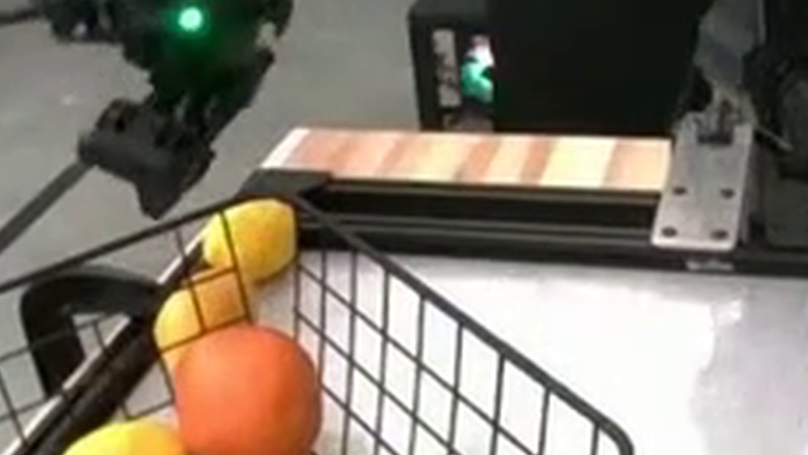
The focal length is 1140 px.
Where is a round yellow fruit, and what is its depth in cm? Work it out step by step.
Pixel: (253, 232)
Opposite edges: (201, 241), (295, 241)
Size in the image = 295 − 201 = 94 px
True size ≈ 5.9 cm
Distance = focal length × true size ÷ size in the image = 1140 × 5.9 ÷ 94 = 71.6 cm
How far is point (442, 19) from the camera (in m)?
2.30
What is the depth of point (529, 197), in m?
0.77
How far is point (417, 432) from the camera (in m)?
0.60
